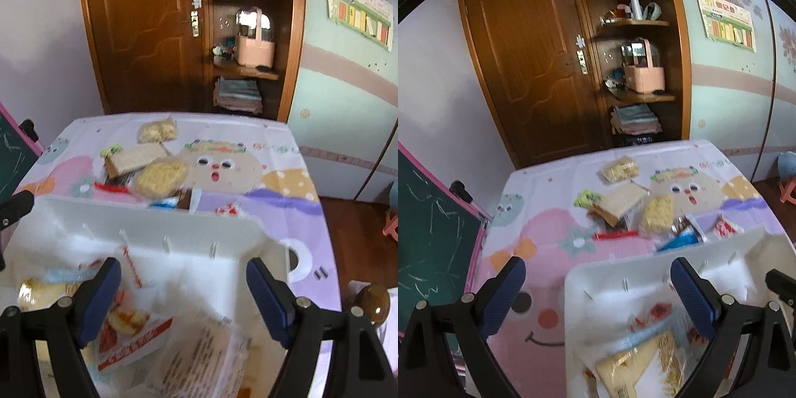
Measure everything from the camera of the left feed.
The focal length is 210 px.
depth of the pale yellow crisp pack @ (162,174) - 323 millimetres
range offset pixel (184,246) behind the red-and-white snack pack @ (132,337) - 102 millimetres
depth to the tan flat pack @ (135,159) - 362 millimetres
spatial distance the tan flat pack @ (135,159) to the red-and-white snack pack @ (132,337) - 298 millimetres
